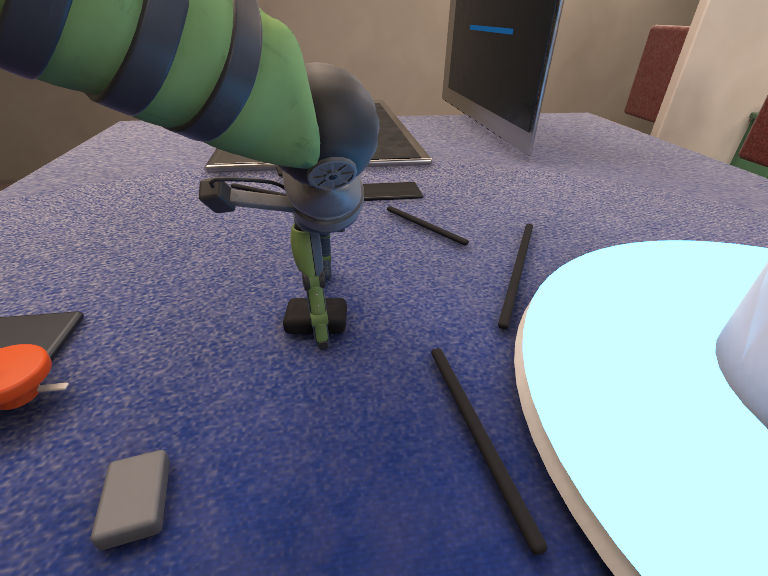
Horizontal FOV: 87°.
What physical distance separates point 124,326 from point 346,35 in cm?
279.9

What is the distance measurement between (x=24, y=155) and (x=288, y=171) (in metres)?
3.581

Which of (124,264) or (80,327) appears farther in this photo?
(124,264)

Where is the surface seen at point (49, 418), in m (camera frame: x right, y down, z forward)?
(-0.297, 0.116, 0.361)

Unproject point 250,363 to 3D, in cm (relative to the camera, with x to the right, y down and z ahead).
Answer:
(-13.8, 7.8, 42.1)

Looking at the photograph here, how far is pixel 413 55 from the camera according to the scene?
280.8 cm

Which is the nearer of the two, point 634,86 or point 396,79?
point 634,86

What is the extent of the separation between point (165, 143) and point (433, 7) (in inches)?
91.54

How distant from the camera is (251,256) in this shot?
0.603m

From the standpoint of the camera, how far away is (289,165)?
0.807 feet

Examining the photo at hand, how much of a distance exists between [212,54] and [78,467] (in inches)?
13.03

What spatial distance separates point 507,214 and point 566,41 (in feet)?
9.556

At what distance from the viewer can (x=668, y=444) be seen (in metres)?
0.310

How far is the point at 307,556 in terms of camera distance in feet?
0.896

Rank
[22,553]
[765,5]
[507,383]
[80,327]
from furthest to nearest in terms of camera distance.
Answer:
[765,5], [80,327], [507,383], [22,553]

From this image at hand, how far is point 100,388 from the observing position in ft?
1.282

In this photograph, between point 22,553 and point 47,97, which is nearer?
point 22,553

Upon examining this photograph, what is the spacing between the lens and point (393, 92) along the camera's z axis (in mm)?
2920

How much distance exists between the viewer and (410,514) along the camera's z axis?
0.973 feet

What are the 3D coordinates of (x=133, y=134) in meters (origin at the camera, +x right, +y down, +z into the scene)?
(-0.721, -0.442, 1.171)

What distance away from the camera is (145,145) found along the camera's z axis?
1.080 meters

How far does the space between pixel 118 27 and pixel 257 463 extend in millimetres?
297

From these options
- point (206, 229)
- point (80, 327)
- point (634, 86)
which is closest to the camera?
point (80, 327)
